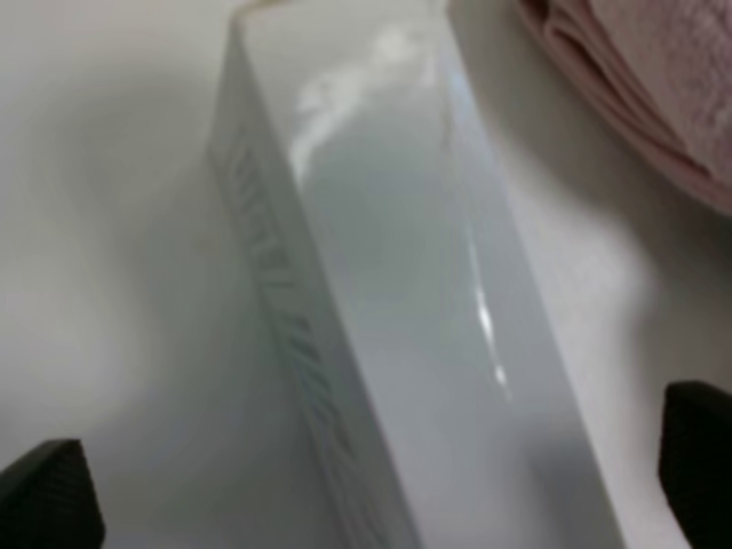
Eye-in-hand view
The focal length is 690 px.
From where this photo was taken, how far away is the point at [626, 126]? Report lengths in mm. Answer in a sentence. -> In camera coordinates, the point at [626, 126] has a depth of 148 mm.
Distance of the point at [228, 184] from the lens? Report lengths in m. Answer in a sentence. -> The distance from the camera to the point at [228, 184] is 0.131 m.
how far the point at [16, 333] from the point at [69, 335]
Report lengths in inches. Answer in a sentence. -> The point at [16, 333] and the point at [69, 335] are 0.4 in apart.
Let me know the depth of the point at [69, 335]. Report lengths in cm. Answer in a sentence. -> Seen from the camera, the point at [69, 335] lies at a depth of 14.0 cm.
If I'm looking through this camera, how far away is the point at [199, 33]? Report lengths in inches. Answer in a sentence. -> In this image, the depth of the point at [199, 33] is roughly 5.5 in.
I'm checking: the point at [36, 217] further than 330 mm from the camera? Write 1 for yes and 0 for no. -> 0
